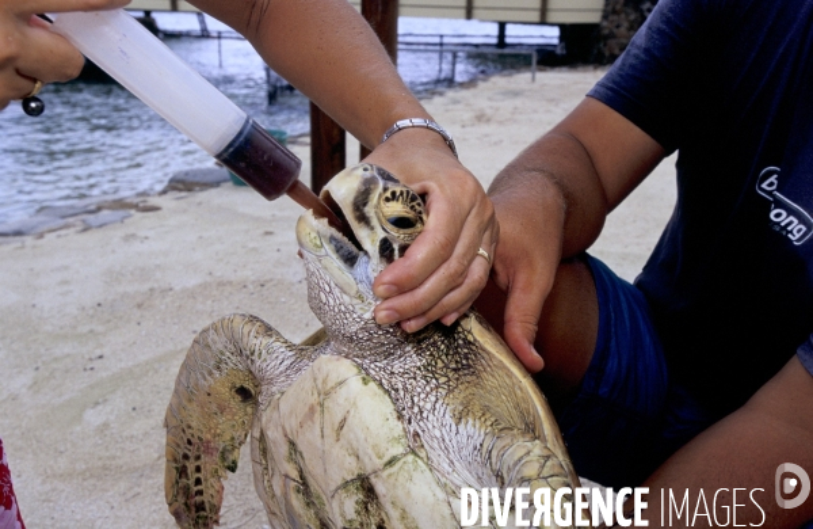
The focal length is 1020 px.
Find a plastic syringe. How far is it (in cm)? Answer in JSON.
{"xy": [187, 102], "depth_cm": 68.4}
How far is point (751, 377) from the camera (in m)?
0.850
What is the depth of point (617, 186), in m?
0.958
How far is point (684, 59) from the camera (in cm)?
90.8
